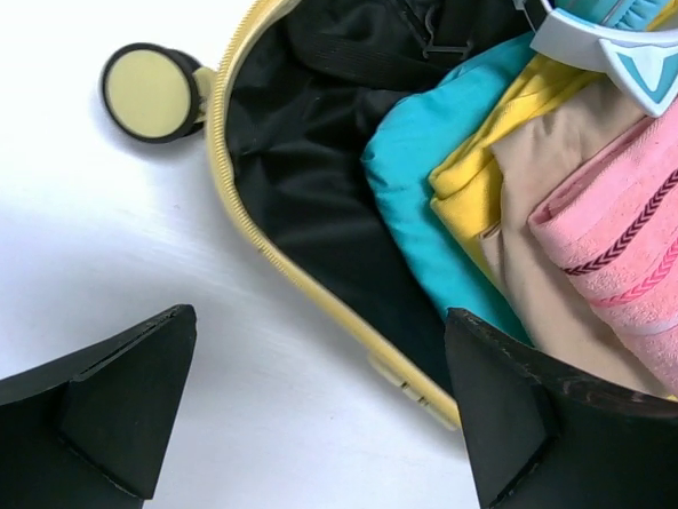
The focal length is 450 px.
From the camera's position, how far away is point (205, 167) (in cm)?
31.3

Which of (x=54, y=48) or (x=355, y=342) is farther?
(x=355, y=342)

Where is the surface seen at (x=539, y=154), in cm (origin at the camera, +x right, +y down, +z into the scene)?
(12.1, -6.0, 27.2)

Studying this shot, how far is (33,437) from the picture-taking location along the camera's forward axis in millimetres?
70

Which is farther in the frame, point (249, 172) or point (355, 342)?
point (355, 342)

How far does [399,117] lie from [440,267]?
0.348 ft

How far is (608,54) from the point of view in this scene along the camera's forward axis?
24.6 centimetres

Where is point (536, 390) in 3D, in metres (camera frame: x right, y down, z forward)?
(0.036, 0.025, 0.081)

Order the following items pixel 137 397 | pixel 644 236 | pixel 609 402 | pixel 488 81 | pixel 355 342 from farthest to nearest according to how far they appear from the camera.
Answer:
1. pixel 355 342
2. pixel 488 81
3. pixel 644 236
4. pixel 137 397
5. pixel 609 402

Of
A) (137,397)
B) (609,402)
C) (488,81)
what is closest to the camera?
(609,402)

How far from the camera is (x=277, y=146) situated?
1.020ft

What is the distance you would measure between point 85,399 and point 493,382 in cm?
8.7

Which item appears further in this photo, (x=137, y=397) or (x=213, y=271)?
(x=213, y=271)

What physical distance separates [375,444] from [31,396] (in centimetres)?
34.3

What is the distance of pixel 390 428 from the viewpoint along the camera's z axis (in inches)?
14.85

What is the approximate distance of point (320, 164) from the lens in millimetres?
323

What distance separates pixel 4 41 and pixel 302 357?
0.937 ft

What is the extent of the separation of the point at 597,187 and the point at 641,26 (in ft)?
0.289

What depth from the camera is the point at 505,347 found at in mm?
104

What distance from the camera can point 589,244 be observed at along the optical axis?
252 millimetres

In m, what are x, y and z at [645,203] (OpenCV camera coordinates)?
(0.177, -0.030, 0.259)

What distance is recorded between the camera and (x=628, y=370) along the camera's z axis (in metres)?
0.299

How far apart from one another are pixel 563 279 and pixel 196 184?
0.251m
